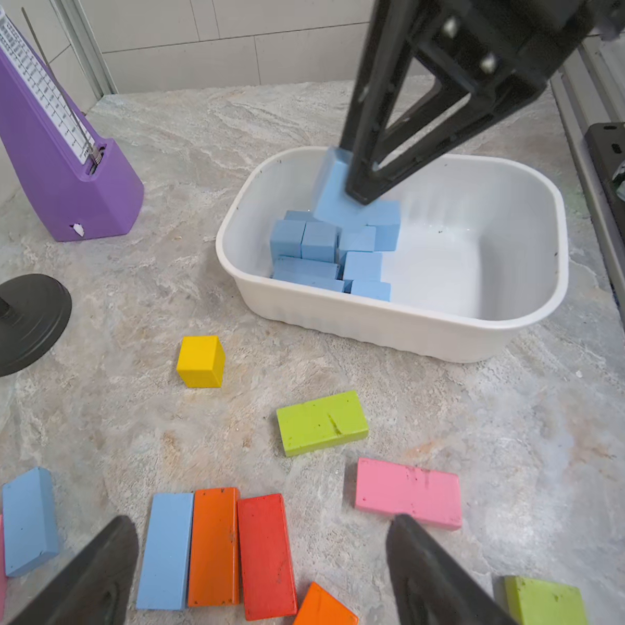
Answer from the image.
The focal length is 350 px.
distance, fingertips to the orange brick near (213, 587) ... 14.1 centimeters.
distance, fingertips to the pink block near (397, 489) ... 14.8 centimeters.
distance, fingertips to the blue brick near (29, 502) ... 23.1 centimeters.
